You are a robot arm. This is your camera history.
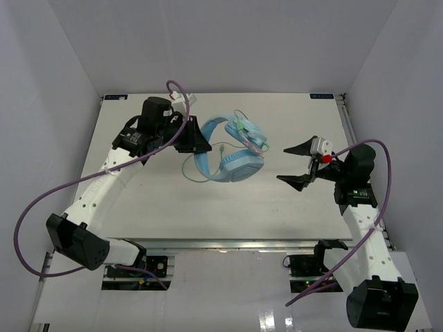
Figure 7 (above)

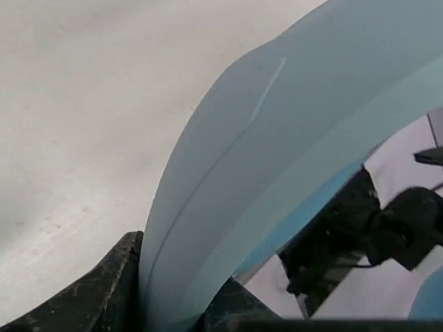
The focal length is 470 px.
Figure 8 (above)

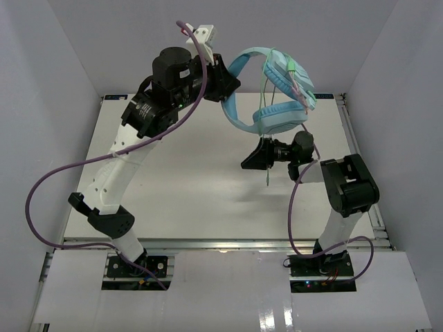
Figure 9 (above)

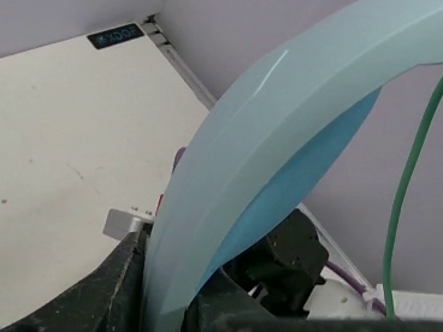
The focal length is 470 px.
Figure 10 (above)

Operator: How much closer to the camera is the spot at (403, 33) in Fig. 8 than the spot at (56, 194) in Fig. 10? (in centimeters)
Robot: 55.8 centimetres
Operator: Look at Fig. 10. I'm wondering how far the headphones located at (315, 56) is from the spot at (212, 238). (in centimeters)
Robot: 3.9 centimetres
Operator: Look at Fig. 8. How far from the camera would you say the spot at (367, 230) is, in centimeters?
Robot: 56.7 centimetres
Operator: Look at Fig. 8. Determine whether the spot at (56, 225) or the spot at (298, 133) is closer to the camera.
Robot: the spot at (298, 133)
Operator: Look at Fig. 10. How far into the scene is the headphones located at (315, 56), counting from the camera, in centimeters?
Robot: 8.9 centimetres
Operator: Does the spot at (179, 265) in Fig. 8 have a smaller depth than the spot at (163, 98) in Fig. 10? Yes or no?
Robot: yes
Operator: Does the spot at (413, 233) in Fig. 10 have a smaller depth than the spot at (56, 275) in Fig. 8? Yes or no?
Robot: no
